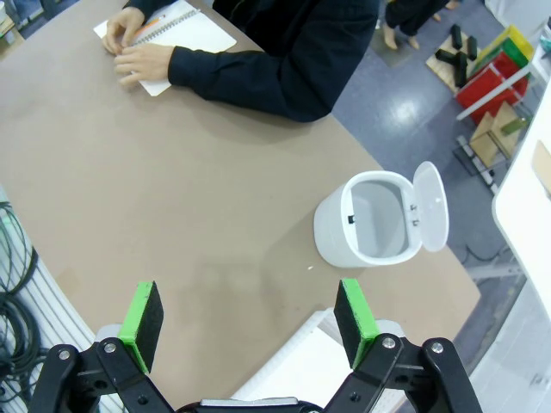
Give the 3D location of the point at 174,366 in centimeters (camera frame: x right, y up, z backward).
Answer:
(-16.8, -25.2, -45.8)

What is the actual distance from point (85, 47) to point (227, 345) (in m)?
0.681

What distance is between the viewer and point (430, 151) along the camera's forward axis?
1.702 metres

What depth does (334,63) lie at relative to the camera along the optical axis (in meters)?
0.476

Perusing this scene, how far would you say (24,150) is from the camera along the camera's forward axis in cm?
47.4

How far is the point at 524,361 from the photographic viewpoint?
1196 mm

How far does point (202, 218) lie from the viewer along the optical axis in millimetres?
513

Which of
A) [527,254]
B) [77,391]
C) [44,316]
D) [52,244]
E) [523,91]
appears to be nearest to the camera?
[77,391]

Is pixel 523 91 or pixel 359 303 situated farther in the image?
pixel 523 91

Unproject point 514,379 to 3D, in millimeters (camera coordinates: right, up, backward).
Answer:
(1302, -901, -1172)

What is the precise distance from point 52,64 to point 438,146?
1924 millimetres

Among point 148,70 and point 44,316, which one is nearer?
point 148,70

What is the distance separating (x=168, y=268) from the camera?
1.602ft

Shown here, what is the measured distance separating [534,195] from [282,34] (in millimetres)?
795

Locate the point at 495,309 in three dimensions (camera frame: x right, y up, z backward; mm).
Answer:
(1394, -604, -1583)

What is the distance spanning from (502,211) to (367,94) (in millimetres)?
1267

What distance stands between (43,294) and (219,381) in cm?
45.5

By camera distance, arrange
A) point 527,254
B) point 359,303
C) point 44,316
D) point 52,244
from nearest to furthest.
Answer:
point 359,303, point 52,244, point 44,316, point 527,254

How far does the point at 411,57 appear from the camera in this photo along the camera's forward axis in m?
1.833

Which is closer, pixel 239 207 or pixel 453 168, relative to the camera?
pixel 239 207

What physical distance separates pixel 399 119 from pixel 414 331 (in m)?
1.485

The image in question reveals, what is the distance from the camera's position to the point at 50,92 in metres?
0.504

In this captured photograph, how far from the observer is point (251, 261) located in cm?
51.3
